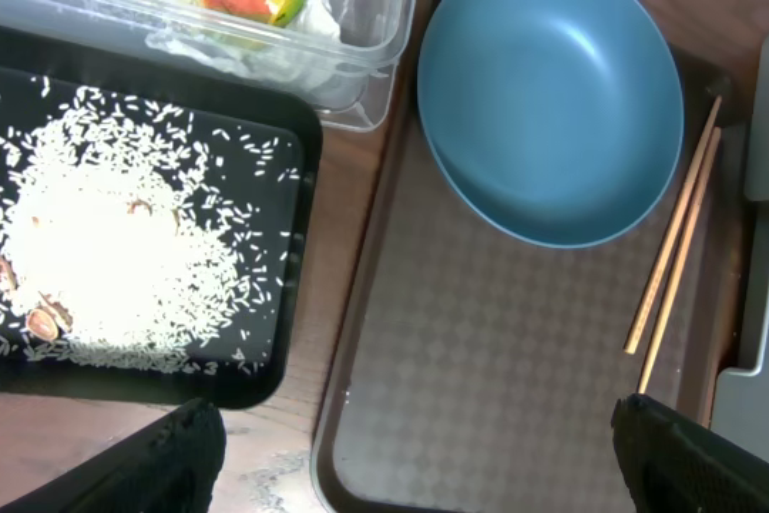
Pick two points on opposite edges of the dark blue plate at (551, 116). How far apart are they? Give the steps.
Real span ≈ 19.2 cm
Opposite edges: (422, 123), (682, 123)
Apparent span = 682 − 422 = 260 px
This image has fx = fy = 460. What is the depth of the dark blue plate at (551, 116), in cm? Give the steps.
Depth = focal length × real span / apparent span = 460 × 19.2 / 260 = 34.0 cm
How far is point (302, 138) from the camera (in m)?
0.314
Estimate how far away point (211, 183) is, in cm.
30.0
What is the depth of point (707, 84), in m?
0.405
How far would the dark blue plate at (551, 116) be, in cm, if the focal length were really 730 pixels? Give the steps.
Depth = focal length × real span / apparent span = 730 × 19.2 / 260 = 53.9 cm
